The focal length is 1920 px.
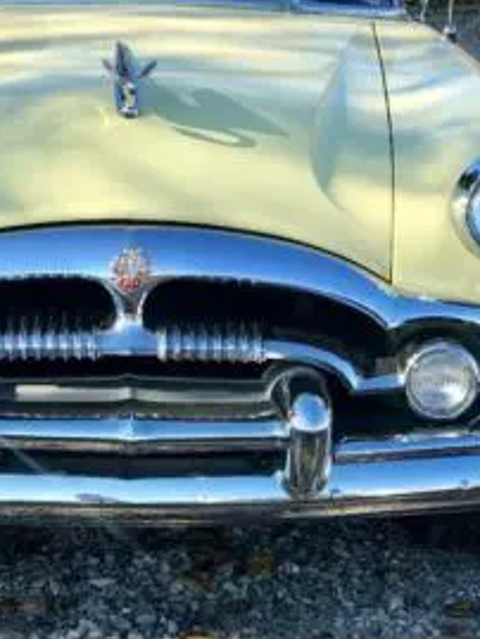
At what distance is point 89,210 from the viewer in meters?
3.60

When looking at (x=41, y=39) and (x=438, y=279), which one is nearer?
(x=438, y=279)

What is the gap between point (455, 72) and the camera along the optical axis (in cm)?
446

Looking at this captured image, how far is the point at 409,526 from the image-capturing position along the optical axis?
440cm

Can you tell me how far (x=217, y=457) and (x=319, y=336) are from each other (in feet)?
1.01

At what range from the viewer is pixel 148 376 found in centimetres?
363

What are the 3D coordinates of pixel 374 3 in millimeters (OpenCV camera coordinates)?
(367, -862, 5216)

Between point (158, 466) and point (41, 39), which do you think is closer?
point (158, 466)

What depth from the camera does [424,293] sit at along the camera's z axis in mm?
3716

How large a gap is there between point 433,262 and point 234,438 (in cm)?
53

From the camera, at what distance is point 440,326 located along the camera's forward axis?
3.74 metres

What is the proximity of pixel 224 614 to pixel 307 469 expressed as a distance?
2.00 ft

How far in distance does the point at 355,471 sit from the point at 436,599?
0.63 metres

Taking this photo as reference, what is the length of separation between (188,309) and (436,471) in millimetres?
567

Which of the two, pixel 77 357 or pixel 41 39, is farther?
pixel 41 39

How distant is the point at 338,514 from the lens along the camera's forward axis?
367 cm

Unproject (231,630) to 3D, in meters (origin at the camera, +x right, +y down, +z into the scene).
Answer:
(-0.02, 0.64, 4.02)

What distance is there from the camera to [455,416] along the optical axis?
376 cm

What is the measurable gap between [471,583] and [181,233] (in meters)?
1.19

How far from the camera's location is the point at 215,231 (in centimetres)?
360

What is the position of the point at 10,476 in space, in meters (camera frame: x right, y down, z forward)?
(-0.43, 0.29, 3.58)
